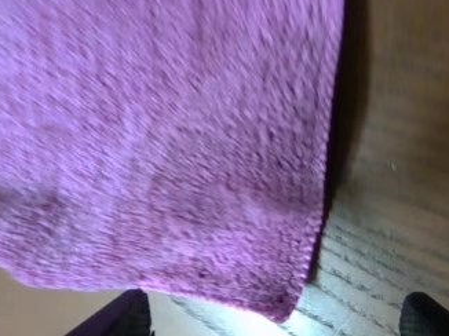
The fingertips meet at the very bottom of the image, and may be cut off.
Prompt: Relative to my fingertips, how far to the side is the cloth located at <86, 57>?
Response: Just about 2.3 inches to the left.

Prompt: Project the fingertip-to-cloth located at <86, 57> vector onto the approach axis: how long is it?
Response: Around 2.7 inches to go.

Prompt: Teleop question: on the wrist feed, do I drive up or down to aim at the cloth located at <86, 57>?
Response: It has to go up to point at the cloth located at <86, 57>.

